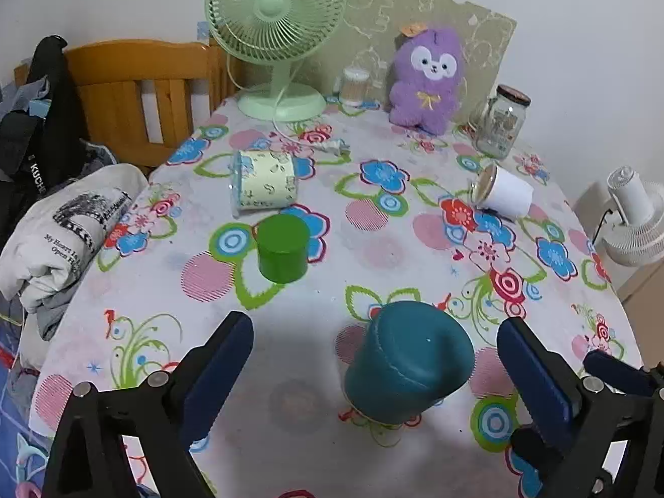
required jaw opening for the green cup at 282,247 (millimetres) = 48
